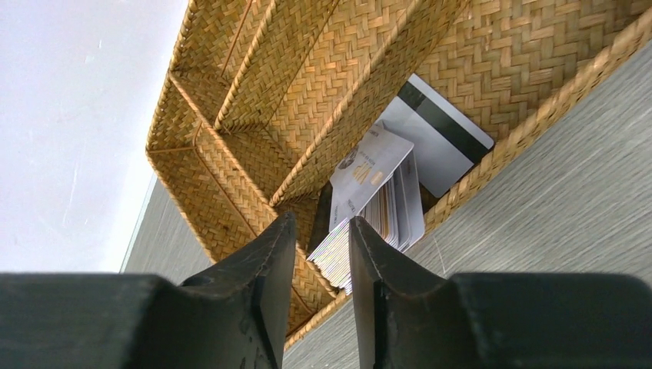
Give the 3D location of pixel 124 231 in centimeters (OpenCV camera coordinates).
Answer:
(-34.3, 7.6, 55.7)

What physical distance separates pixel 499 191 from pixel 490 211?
1.5 cm

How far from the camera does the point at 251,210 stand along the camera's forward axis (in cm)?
36.7

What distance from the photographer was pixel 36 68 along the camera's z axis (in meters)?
0.303

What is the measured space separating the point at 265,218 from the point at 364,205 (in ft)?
0.601

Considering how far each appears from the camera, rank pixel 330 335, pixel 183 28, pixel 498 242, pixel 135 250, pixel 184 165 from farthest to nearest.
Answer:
pixel 135 250, pixel 184 165, pixel 330 335, pixel 183 28, pixel 498 242

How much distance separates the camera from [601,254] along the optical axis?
0.628 feet

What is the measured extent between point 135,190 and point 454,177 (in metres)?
0.472

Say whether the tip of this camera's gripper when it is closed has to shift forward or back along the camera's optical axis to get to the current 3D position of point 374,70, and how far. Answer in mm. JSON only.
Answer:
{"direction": "forward", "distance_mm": 47}

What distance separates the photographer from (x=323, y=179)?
0.284 metres

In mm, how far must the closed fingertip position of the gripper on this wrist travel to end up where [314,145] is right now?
86

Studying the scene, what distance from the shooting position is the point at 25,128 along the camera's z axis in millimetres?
338

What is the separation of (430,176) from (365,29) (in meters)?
0.123

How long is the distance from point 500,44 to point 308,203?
183mm

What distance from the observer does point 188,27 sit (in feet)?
0.952

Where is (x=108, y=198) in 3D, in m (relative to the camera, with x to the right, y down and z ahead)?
(-0.326, 0.019, 0.490)

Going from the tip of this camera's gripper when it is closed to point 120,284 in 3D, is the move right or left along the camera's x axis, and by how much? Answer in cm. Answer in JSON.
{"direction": "left", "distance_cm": 1.8}

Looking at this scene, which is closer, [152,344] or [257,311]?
[152,344]

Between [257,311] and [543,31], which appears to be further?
[543,31]

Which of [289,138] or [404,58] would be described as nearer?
[404,58]

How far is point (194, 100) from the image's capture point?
0.299 m

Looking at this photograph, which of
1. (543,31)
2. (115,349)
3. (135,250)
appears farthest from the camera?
(135,250)

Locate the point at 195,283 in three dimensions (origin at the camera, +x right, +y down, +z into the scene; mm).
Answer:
(-29, 21, 73)

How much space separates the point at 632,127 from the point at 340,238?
0.556ft

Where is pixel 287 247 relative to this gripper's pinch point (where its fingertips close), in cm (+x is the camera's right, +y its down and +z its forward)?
(-1.2, 0.6, -2.7)

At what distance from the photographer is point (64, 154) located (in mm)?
387

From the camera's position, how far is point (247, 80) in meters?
0.265
